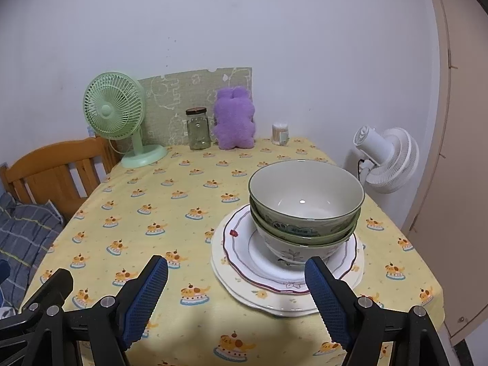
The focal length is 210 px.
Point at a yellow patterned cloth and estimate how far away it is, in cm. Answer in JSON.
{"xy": [166, 208], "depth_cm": 41.8}
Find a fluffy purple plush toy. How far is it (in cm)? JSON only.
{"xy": [234, 130], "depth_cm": 64.7}
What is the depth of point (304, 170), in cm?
26.0
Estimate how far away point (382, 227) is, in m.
0.328
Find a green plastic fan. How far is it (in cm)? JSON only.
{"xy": [115, 104], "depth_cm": 46.2}
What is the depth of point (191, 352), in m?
0.184
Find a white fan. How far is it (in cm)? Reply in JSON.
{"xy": [391, 151], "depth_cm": 61.9}
